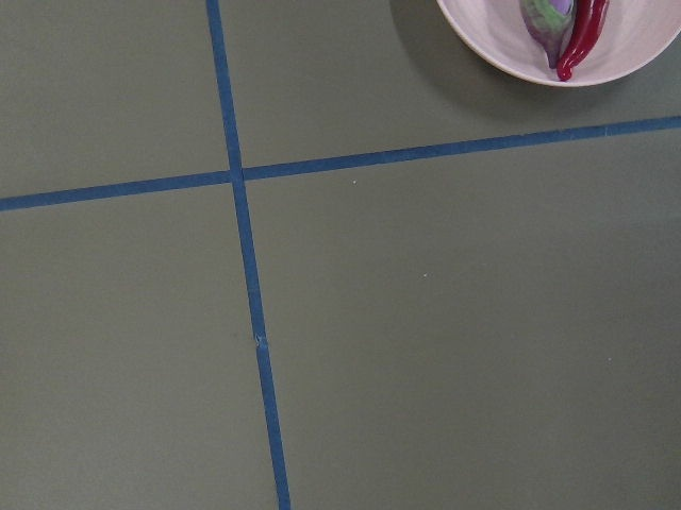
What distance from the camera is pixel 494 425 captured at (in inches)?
16.11

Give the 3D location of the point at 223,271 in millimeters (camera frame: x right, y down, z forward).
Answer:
(-92, 11, 391)

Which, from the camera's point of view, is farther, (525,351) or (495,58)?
(525,351)

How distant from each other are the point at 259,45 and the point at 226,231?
0.15 meters

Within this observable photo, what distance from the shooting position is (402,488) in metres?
0.41

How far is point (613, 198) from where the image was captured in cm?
41.2

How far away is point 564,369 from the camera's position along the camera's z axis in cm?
41.2

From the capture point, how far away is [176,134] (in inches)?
15.22

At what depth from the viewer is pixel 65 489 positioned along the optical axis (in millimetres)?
387

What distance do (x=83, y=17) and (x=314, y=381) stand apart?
1.104ft

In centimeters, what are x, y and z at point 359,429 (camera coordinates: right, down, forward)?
(1.5, 14.0, 40.2)

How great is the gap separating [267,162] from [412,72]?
5.38 inches

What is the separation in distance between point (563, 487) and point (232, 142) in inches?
15.51

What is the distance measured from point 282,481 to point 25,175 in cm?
31.4

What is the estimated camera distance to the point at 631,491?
0.42m

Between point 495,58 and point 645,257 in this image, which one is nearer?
point 495,58

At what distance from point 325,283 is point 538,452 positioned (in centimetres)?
22.8

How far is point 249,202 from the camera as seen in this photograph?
1.285ft

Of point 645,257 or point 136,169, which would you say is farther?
point 645,257

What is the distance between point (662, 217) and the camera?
415mm

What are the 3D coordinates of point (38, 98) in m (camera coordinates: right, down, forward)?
(-0.232, -0.123, 0.379)
